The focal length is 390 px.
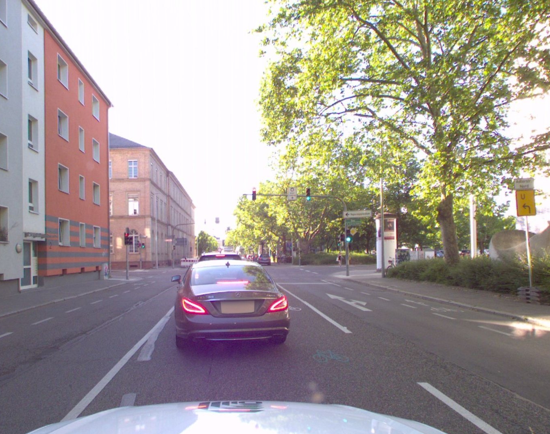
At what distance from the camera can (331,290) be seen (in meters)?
16.8

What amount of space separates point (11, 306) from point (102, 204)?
49.2 feet

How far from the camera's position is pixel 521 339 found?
292 inches

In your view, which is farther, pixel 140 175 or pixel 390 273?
pixel 140 175

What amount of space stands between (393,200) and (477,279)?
34780 mm

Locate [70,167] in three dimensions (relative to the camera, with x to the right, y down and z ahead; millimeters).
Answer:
(-11098, -2627, 20298)

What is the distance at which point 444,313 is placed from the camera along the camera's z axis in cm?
1062

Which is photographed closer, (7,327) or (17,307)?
(7,327)

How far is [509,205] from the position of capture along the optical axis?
52.3m

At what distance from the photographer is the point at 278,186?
163 ft

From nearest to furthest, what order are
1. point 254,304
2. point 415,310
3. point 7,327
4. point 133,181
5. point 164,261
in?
point 254,304, point 7,327, point 415,310, point 133,181, point 164,261

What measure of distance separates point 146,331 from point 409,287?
12.9 meters

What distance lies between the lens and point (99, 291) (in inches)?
683

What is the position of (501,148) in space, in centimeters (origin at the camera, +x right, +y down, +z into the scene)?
(964, -284, 1897)

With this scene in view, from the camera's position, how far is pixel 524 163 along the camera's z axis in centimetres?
1857

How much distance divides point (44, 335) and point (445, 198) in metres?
16.3

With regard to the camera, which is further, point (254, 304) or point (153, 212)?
point (153, 212)

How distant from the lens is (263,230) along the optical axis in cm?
6863

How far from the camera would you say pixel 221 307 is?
563 centimetres

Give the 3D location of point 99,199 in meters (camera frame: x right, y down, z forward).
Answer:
(-11.63, -1.16, 24.81)

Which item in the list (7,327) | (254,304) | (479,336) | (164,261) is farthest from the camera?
(164,261)

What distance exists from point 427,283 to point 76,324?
14.8 metres

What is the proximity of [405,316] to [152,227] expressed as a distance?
38637mm
